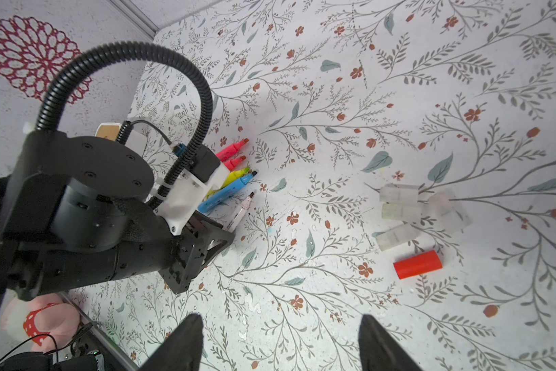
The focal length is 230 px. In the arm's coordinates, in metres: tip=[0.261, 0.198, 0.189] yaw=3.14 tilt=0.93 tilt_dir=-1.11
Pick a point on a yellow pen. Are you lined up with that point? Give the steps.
Yellow pen: at (241, 173)
Spot straight below the gripper: (365, 298)
Offset right in the image ≈ -0.161 m
Offset up in the image ≈ 0.167 m
Image right, in the arm's axes = (cos(yaw), sin(yaw)) = (cos(3.14), sin(3.14)) = (-1.000, 0.002)
Image up, in the arm's axes = (-sin(yaw), cos(yaw)) = (-0.002, -1.000)
Move = offset right × image right + offset up × image up = -0.161 × (-1.000, 0.002) + 0.167 × (-0.002, -1.000) = (0.161, -0.167) m
New position = tip + move = (0.261, 0.198) + (0.161, -0.167) = (0.422, 0.031) m
Distance to move = √(0.161² + (-0.167)²) = 0.232 m
Lined up (within 0.02 m)? 0.232 ≥ 0.02, so no
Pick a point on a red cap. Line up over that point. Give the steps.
Red cap: at (424, 263)
Spot straight below the gripper: (365, 298)
Offset right in the image ≈ 0.058 m
Offset up in the image ≈ 0.031 m
Image right, in the arm's axes = (cos(yaw), sin(yaw)) = (cos(3.14), sin(3.14)) = (-1.000, 0.002)
Image up, in the arm's axes = (-sin(yaw), cos(yaw)) = (-0.002, -1.000)
Move = offset right × image right + offset up × image up = 0.058 × (-1.000, 0.002) + 0.031 × (-0.002, -1.000) = (-0.058, -0.031) m
New position = tip + move = (0.261, 0.198) + (-0.058, -0.031) = (0.203, 0.167) m
Distance to move = √((-0.058)² + (-0.031)²) = 0.066 m
Lined up before the move (within 0.02 m)? 0.066 ≥ 0.02, so no
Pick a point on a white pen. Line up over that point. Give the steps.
White pen: at (241, 211)
Spot straight below the gripper: (365, 298)
Offset right in the image ≈ -0.166 m
Offset up in the image ≈ 0.113 m
Image right, in the arm's axes = (cos(yaw), sin(yaw)) = (cos(3.14), sin(3.14)) = (-1.000, 0.002)
Image up, in the arm's axes = (-sin(yaw), cos(yaw)) = (-0.002, -1.000)
Move = offset right × image right + offset up × image up = -0.166 × (-1.000, 0.002) + 0.113 × (-0.002, -1.000) = (0.166, -0.113) m
New position = tip + move = (0.261, 0.198) + (0.166, -0.113) = (0.427, 0.085) m
Distance to move = √(0.166² + (-0.113)²) = 0.201 m
Lined up before the move (within 0.02 m)? 0.201 ≥ 0.02, so no
